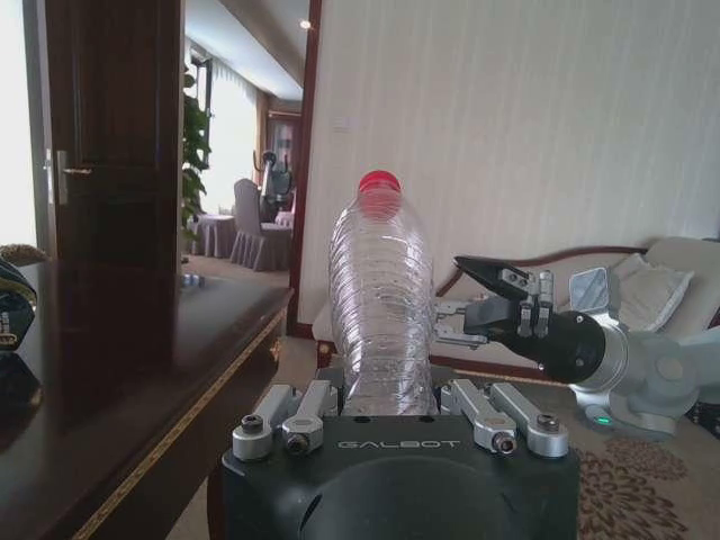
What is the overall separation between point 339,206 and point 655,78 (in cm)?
182.1

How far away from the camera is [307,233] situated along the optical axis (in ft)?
8.75

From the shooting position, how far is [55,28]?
1800mm

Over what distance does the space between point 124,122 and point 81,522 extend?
234.5cm

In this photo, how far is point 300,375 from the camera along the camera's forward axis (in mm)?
2249

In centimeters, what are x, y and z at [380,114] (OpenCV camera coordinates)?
(11.0, -90.2, 249.5)

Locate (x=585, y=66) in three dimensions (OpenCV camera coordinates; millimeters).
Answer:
(1197, -1106, 2346)

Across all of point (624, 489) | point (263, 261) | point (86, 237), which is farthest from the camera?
point (263, 261)

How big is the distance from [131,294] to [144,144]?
6.407ft

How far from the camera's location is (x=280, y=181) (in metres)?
4.98

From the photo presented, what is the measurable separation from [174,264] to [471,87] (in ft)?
6.65

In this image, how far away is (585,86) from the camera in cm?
236.5

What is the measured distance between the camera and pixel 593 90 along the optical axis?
7.760ft

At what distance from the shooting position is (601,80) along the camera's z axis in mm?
2351

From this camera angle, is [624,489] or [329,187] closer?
[624,489]

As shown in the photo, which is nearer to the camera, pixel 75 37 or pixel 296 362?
pixel 75 37

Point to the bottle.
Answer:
(384, 304)

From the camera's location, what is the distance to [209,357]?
516 millimetres
